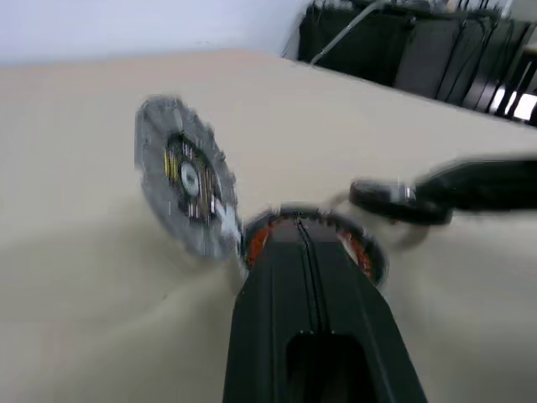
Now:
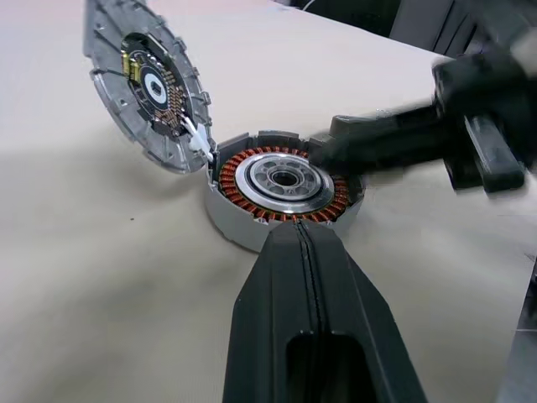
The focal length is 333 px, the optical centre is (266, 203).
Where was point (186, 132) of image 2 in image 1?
[217, 217]
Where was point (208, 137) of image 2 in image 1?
[235, 217]
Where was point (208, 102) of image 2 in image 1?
[234, 182]
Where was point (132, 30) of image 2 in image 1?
[170, 132]
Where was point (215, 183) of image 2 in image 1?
[244, 264]
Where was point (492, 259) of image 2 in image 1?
[521, 335]
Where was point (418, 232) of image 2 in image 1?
[443, 305]
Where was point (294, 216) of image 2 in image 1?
hidden
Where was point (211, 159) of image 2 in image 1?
[239, 241]
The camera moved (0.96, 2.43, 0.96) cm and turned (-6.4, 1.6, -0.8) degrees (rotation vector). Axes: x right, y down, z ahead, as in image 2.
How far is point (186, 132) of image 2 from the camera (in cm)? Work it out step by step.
Same point in image 1: (217, 217)
Lens distortion: small
Corrected for the turn = (217, 217) rotated by (6.4, -1.6, 0.8) degrees = (207, 179)
Shift in y = 179 - 132 = 47 px
Pixels from centre = 179 - 203 = -24 px
Depth = (focal length * move down - pixels from centre * move ahead) / shift = (333 * 2.43 - (-24) * 0.96) / 47 = (809.19 - (-23.04)) / 47 = 832.23 / 47 = 17.7 cm
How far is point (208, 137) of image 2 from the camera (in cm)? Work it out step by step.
Same point in image 1: (235, 217)
Lens distortion: small
Corrected for the turn = (235, 217) rotated by (6.4, -1.6, 0.8) degrees = (226, 179)
Shift in y = 179 - 137 = 42 px
Pixels from centre = 179 - 203 = -24 px
Depth = (focal length * move down - pixels from centre * move ahead) / shift = (333 * 2.43 - (-24) * 0.96) / 42 = (809.19 - (-23.04)) / 42 = 832.23 / 42 = 19.8 cm
